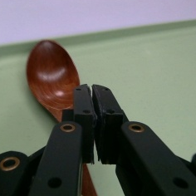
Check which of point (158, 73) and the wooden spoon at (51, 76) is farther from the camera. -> Point (158, 73).
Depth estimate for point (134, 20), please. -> Around 266 mm.
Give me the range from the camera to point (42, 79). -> Around 139 mm.
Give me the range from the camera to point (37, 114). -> Around 132 mm.
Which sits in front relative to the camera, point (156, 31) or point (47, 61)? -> Point (47, 61).
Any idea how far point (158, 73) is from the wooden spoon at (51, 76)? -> Around 119 mm.
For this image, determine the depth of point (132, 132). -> Around 72 mm.
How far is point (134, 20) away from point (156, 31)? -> Around 37 mm.
